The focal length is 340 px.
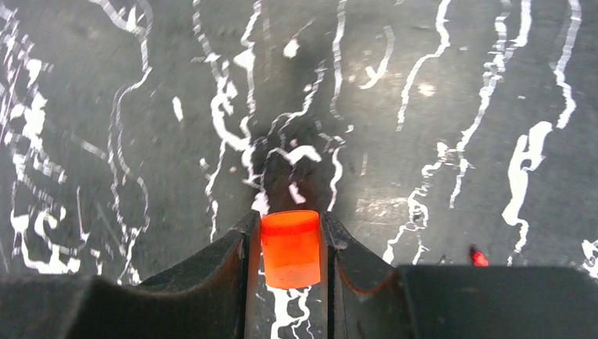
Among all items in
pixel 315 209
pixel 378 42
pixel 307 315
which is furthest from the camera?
pixel 315 209

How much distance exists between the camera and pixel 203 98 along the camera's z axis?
0.159 metres

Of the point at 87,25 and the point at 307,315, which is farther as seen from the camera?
the point at 87,25

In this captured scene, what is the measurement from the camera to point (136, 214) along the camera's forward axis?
0.176 m

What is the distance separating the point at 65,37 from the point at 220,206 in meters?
0.103

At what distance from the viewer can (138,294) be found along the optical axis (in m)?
0.032

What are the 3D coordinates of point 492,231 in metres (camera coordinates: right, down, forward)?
(0.099, 0.032, 0.170)

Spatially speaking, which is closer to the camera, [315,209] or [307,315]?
[307,315]

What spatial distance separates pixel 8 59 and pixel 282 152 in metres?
0.132

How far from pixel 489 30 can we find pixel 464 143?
0.050 m

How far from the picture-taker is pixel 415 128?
0.518ft

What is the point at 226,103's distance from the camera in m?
0.159

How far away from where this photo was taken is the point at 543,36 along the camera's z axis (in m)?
0.145

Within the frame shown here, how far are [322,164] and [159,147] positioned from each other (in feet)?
0.259

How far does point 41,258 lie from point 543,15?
0.898 feet

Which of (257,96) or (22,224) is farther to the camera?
(22,224)

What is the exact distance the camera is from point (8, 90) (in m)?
0.161

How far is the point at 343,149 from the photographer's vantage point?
0.531 ft

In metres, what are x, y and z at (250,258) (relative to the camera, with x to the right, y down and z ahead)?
(-0.013, 0.024, 0.089)

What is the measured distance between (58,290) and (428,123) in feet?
0.503

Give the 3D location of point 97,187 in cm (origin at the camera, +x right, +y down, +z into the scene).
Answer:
(-10.2, 0.9, 17.2)

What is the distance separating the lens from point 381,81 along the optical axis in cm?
15.3

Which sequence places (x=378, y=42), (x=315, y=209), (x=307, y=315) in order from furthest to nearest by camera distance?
(x=315, y=209) → (x=378, y=42) → (x=307, y=315)
